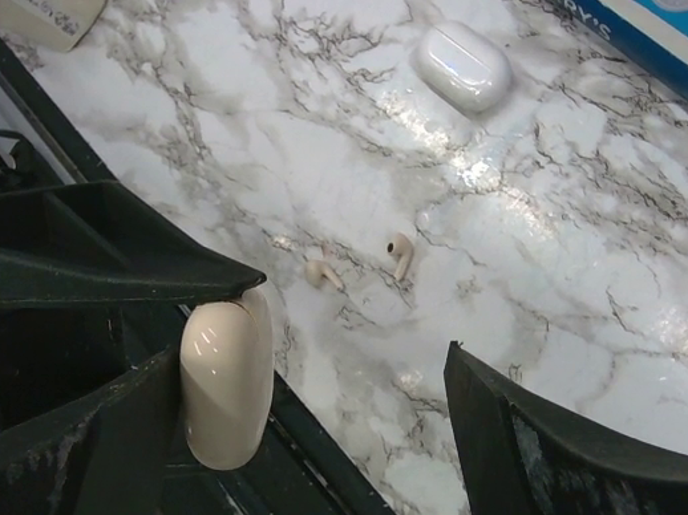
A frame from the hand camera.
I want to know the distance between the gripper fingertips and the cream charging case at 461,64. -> The cream charging case at 461,64 is 25.4 cm away.
